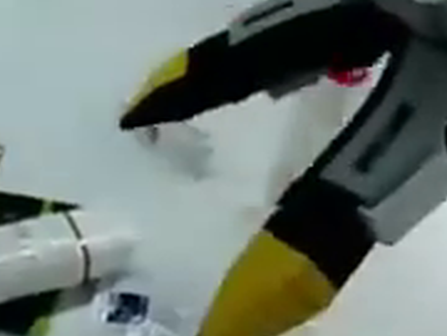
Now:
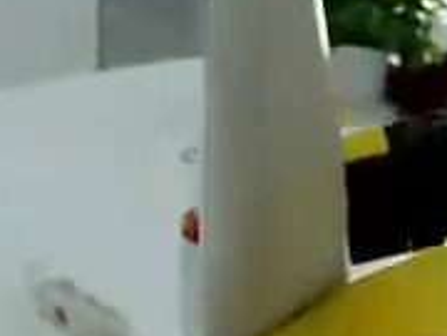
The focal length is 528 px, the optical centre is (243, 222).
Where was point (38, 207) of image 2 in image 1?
[123, 54]
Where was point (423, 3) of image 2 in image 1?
out of view
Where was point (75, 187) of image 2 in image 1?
[158, 46]
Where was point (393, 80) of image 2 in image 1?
out of view
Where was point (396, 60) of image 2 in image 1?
out of view
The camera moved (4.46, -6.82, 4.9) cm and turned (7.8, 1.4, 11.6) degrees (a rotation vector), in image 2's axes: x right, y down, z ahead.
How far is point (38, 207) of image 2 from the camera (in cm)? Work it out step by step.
Match in image 1: (123, 54)
Lens distortion: too large to triangulate
Depth ≈ 56.4 cm
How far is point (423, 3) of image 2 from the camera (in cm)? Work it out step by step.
Match in image 1: out of view, so can't triangulate
Depth ≈ 93.8 cm
